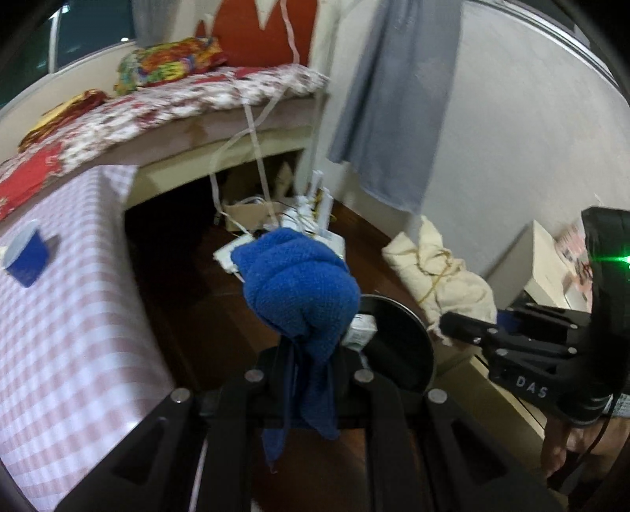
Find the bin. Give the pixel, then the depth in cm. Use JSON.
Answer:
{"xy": [410, 347], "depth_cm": 45.3}

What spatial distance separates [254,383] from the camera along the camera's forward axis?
70 millimetres

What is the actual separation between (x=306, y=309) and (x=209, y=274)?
718 mm

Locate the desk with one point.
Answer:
(59, 335)

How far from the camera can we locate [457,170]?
52.7cm

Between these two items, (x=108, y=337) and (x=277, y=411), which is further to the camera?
(x=108, y=337)

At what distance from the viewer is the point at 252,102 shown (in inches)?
21.07

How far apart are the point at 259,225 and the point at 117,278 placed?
65.4 cm

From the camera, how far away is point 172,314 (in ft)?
2.016

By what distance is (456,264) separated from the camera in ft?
0.540

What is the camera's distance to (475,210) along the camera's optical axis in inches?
21.29

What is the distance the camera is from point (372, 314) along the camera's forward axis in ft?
1.598

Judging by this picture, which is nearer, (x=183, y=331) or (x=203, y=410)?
(x=203, y=410)

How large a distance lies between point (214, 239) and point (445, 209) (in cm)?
78.2

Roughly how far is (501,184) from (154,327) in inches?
37.37

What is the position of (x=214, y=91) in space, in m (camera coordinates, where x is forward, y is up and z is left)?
(0.464, 0.456, 0.242)

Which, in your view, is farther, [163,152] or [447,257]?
[163,152]

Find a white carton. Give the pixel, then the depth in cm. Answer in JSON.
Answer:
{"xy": [360, 329], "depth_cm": 45.8}

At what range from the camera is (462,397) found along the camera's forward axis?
0.362 meters

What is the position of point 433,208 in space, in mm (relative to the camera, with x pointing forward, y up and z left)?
(646, 181, -379)
